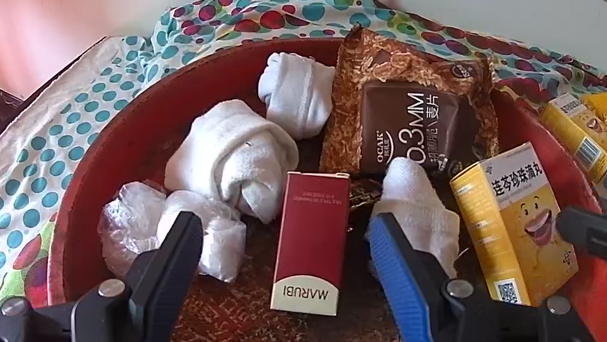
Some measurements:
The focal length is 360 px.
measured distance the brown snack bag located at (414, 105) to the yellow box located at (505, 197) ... 8 centimeters
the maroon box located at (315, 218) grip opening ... 3 centimeters
